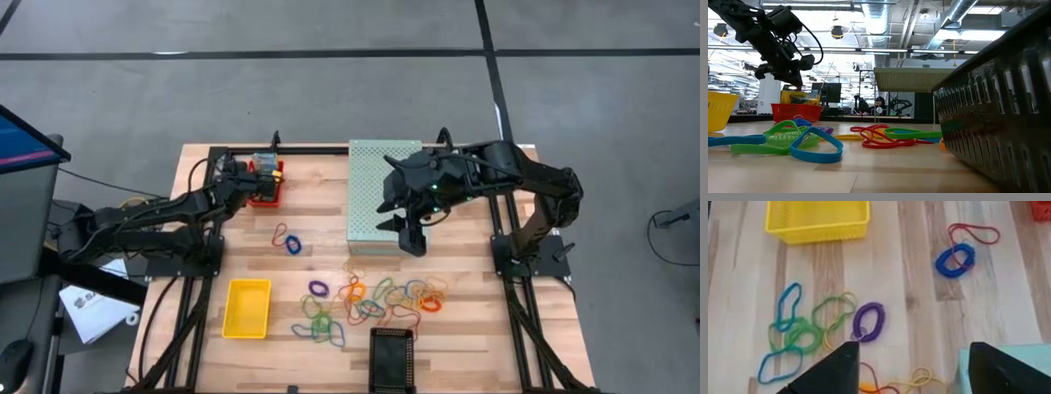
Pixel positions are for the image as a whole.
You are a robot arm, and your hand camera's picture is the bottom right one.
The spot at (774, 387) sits 50 cm from the camera.
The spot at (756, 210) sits 62 cm from the camera.
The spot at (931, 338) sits 51 cm from the camera.
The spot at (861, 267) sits 56 cm from the camera.
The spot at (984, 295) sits 52 cm from the camera.
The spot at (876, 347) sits 51 cm from the camera.
